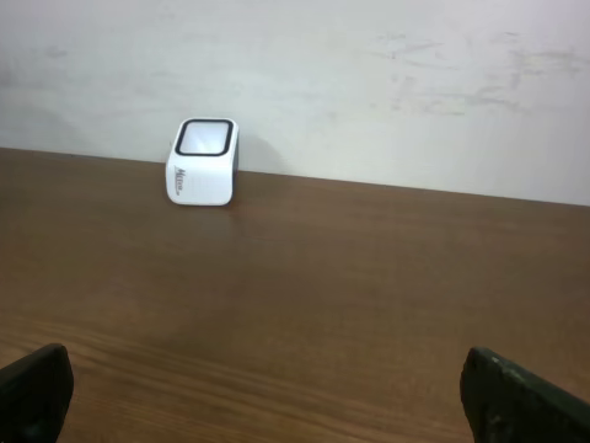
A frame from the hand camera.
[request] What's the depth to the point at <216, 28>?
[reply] 0.565 m
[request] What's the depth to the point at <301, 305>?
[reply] 0.376 m
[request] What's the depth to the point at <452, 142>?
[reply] 0.580 m
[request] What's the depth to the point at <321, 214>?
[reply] 0.535 m
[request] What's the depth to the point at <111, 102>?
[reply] 0.649 m
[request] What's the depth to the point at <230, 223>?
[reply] 0.506 m
